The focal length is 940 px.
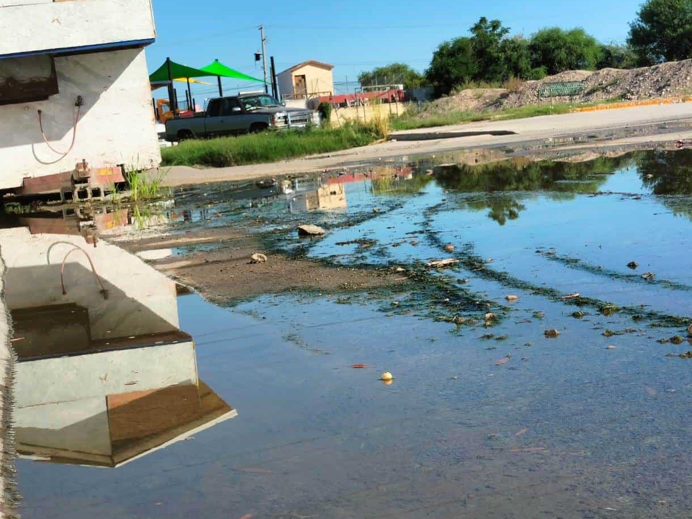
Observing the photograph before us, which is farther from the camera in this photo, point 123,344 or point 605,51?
point 605,51

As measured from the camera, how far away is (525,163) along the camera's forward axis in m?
16.9

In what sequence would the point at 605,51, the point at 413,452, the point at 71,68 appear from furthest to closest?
the point at 605,51 > the point at 71,68 > the point at 413,452

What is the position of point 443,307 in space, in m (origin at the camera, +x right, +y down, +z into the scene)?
(0.67, 0.33, 6.45)

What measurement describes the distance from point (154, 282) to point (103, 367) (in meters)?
2.86

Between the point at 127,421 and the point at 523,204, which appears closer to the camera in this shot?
the point at 127,421

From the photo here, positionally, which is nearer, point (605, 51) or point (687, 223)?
point (687, 223)

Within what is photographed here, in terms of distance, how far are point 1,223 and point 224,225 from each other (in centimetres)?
501

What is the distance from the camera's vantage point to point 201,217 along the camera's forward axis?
13.8 meters

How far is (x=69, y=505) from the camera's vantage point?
12.3ft

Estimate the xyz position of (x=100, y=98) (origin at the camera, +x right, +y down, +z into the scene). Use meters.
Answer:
(-4.78, -3.13, 18.27)

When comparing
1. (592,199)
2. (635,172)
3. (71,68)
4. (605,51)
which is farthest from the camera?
(605,51)

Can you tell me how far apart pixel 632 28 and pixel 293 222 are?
6583 centimetres

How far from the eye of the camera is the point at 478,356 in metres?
5.21

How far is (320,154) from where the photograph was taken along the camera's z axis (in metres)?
25.3

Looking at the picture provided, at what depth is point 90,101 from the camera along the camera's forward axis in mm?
18215

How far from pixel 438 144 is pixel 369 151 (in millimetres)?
1824

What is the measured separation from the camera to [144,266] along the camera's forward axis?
9507mm

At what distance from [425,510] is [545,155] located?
15.4 meters

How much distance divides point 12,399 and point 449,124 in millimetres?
30384

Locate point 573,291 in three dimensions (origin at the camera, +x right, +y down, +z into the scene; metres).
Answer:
(1.56, 0.22, 6.48)

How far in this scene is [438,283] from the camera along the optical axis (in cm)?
721

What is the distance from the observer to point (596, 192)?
38.3 ft
